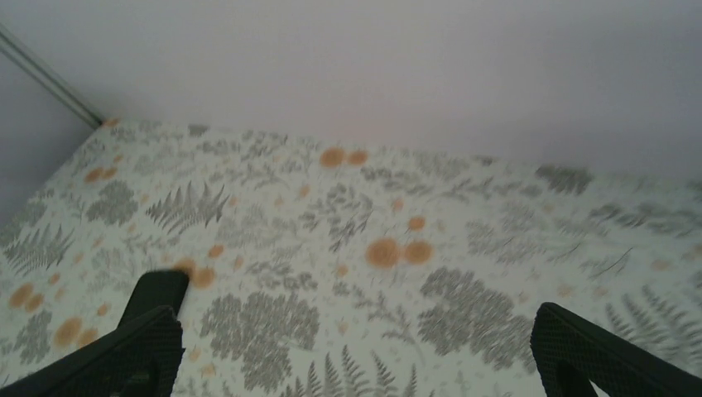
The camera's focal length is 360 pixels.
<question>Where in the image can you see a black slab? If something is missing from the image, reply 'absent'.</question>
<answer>(x=157, y=291)</answer>
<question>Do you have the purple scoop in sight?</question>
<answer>Nope.</answer>
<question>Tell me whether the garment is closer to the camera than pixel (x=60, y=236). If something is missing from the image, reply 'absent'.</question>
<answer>absent</answer>
